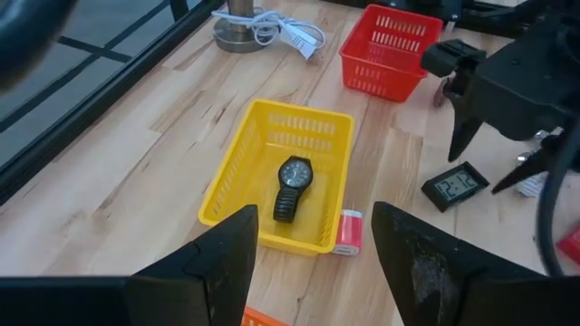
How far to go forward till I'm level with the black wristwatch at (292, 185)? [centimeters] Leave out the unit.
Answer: 18.2
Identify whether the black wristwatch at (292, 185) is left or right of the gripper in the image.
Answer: left
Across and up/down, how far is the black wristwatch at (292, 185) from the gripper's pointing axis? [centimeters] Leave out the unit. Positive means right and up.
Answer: -1.1, -6.7
